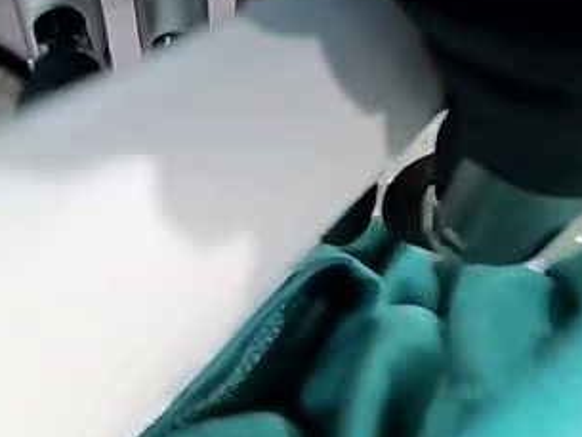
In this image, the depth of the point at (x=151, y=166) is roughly 7.3 cm.
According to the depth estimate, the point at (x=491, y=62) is 7.3 cm from the camera.
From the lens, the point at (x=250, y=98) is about 7.9 cm away.
